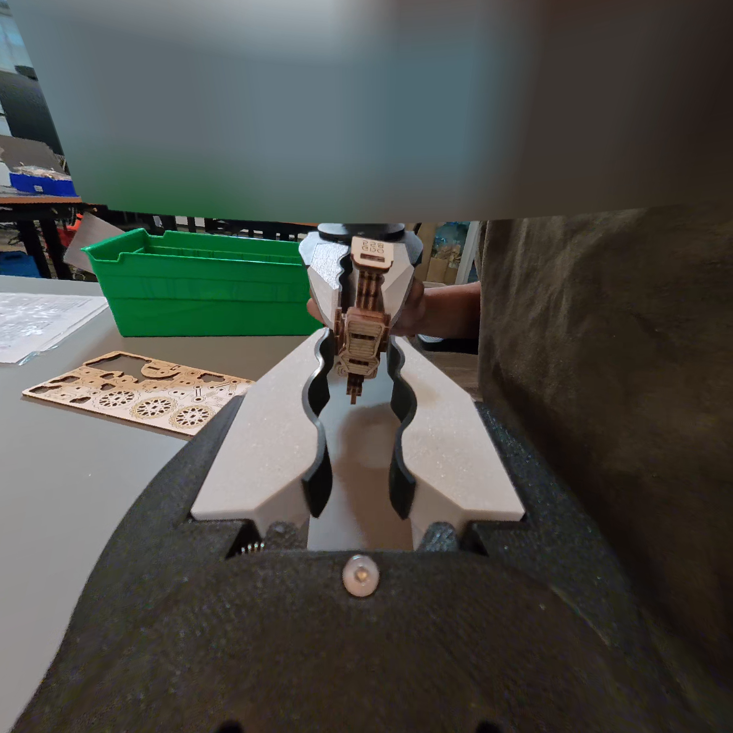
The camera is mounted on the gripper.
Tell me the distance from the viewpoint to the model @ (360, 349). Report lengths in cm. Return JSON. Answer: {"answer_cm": 13.5}
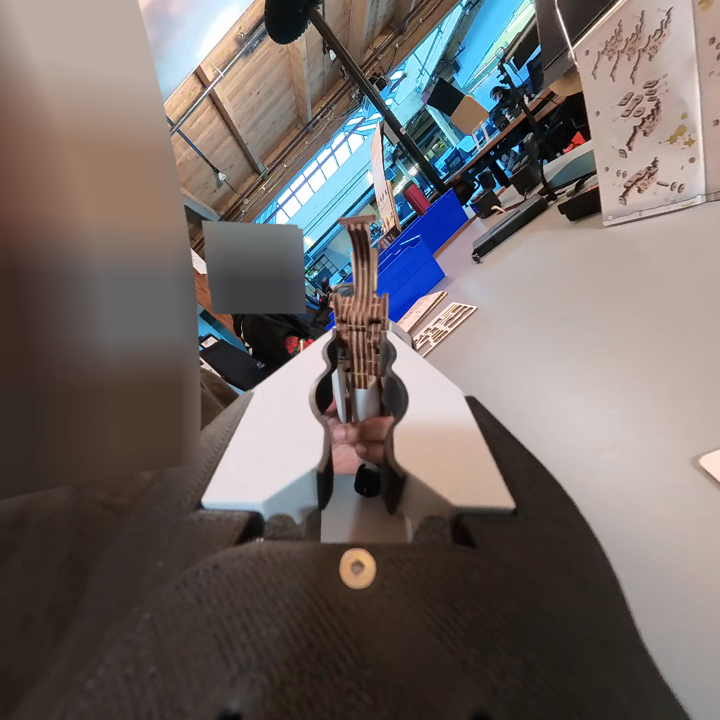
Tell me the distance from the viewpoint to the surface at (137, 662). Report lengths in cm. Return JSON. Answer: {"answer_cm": 4.1}
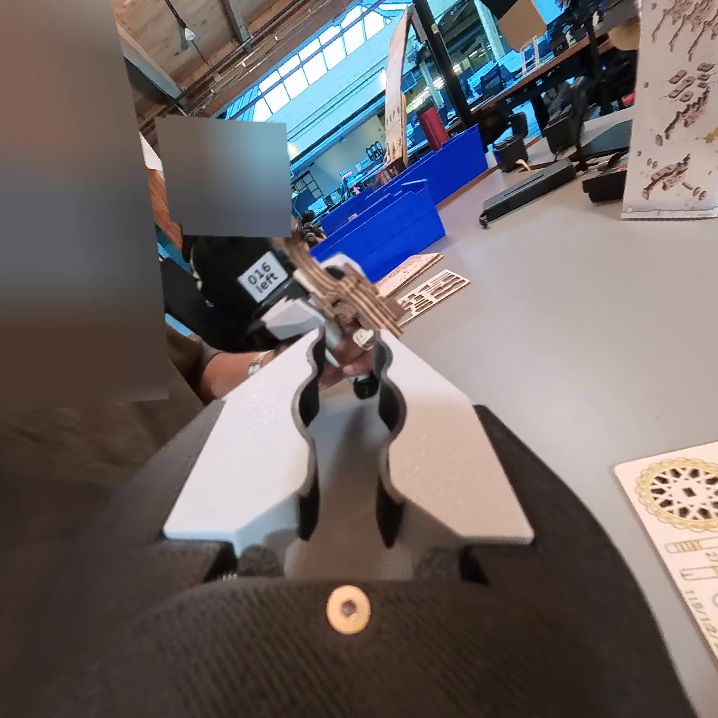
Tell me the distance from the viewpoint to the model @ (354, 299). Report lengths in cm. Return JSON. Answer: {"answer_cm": 18.0}
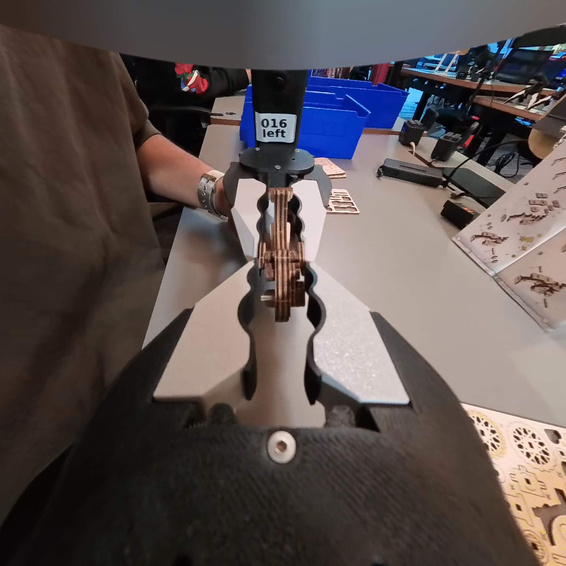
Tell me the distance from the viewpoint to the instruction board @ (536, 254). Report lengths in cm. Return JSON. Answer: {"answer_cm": 29.4}
